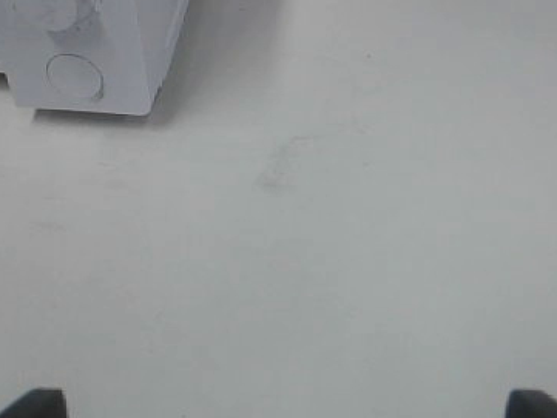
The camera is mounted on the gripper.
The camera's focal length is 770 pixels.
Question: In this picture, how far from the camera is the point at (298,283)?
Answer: approximately 447 millimeters

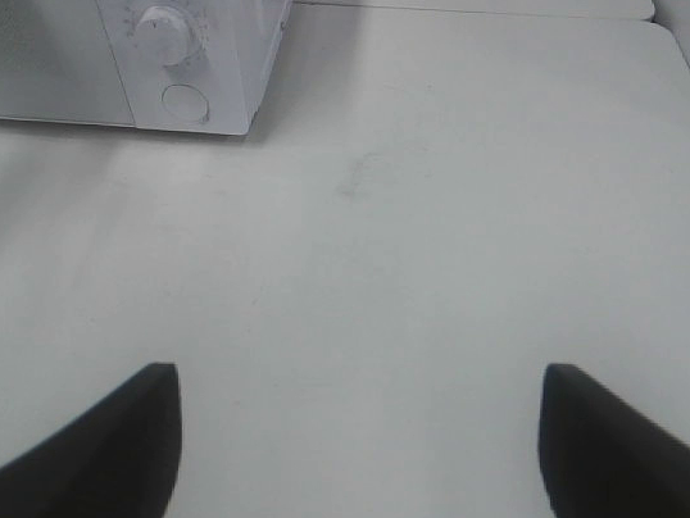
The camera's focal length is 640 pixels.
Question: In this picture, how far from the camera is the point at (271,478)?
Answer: approximately 357 millimeters

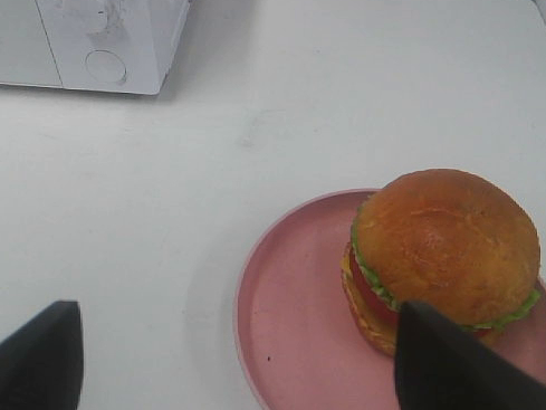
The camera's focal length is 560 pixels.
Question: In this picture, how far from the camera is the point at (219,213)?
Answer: approximately 449 millimeters

